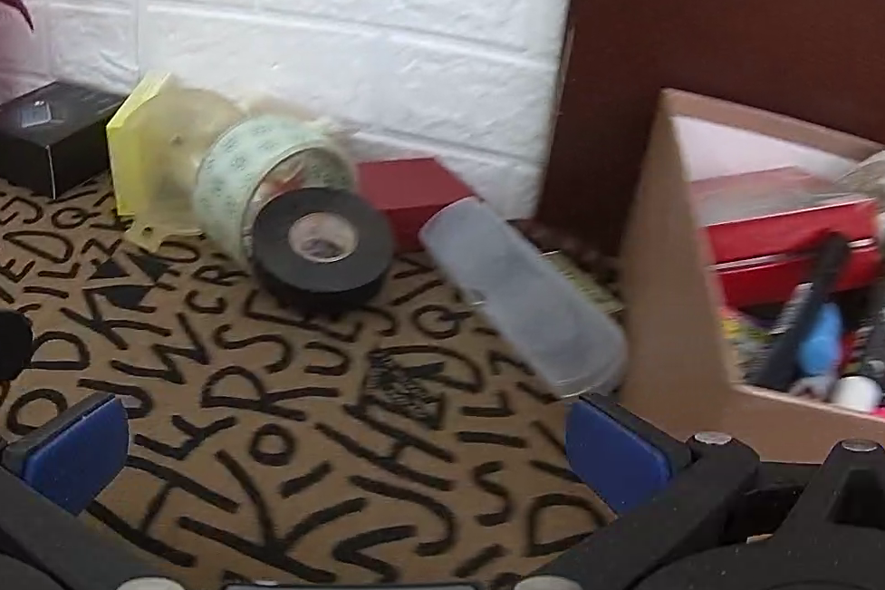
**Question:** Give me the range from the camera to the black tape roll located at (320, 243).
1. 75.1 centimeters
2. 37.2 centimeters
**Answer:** 2

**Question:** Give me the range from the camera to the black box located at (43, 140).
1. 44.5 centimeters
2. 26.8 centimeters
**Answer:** 1

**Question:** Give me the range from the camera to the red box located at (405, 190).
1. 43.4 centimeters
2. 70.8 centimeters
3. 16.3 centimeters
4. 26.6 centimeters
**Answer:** 1

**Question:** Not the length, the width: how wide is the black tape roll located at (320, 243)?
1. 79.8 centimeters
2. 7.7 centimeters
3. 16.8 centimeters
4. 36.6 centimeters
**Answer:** 2

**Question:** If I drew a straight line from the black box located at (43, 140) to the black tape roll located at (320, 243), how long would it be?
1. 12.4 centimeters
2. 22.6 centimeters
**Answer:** 2

